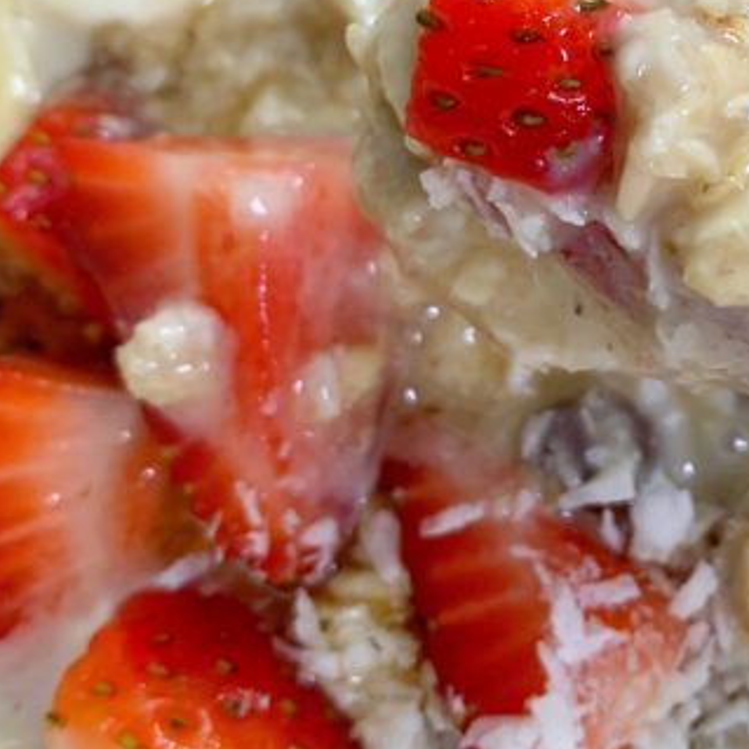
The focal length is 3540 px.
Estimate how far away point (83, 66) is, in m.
0.27
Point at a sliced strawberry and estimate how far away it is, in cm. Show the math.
Pixel: (261, 325)
Edges: (184, 139), (327, 571)
Size in pixels = sqrt((327 - 184)^2 + (571 - 139)^2) = 455 px
True size: about 3.3 cm
Depth = focal length * true size / size in pixels = 3540 * 3.3 / 455 = 25.7 cm
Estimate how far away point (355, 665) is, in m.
0.25
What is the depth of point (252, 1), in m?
0.28
